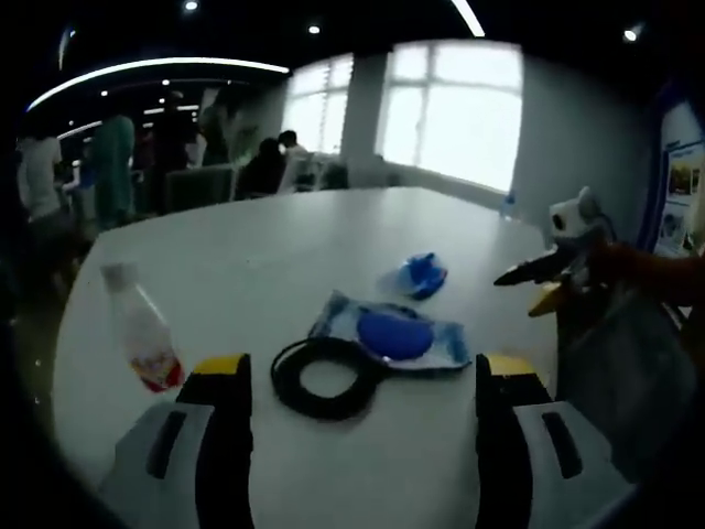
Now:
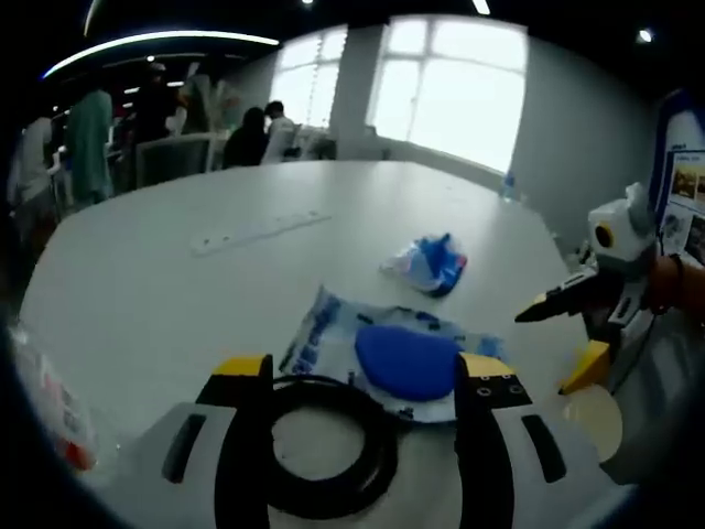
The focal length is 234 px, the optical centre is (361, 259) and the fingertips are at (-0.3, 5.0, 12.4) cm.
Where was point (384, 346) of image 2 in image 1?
[378, 326]
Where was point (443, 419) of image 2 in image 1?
[414, 368]
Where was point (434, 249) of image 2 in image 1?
[419, 265]
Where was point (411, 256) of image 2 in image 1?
[401, 269]
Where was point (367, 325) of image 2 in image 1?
[365, 313]
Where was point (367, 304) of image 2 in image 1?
[368, 301]
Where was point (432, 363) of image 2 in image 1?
[410, 337]
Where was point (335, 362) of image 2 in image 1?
[343, 334]
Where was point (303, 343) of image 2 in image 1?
[323, 322]
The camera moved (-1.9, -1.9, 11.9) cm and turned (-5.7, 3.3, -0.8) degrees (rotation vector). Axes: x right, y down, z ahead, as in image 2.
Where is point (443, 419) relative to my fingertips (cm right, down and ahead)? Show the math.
In image 1: (414, 368)
Lens distortion: too large to triangulate
Depth by eye: about 14.1 cm
Right of the camera: about 6.3 cm
Down from the camera: about 12.3 cm
Offset = (right, down, depth) - fingertips = (6.3, 12.3, 14.1) - (-0.3, 5.0, 12.4) = (6.6, 7.3, 1.7) cm
Between the fingers? no
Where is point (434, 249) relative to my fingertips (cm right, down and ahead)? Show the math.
In image 1: (419, 265)
Lens distortion: small
Corrected for the turn = (419, 265) rotated by (5.7, -3.3, 0.8) degrees = (405, 242)
Shift in x = 405 - 434 = -29 px
Pixels from centre = 405 - 361 = 44 px
Depth = (focal length * move right - pixels from centre * move ahead) / shift = (234 * (-1.9) - 44 * 11.9) / (-29) = (-444.6 - 523.6) / (-29) = -968.2 / (-29) = 33.4 cm
Right of the camera: about 10.8 cm
Down from the camera: about -1.5 cm
Offset = (right, down, depth) - fingertips = (10.8, -1.5, 33.4) - (-0.3, 5.0, 12.4) = (11.1, -6.5, 21.0) cm
Between the fingers? no
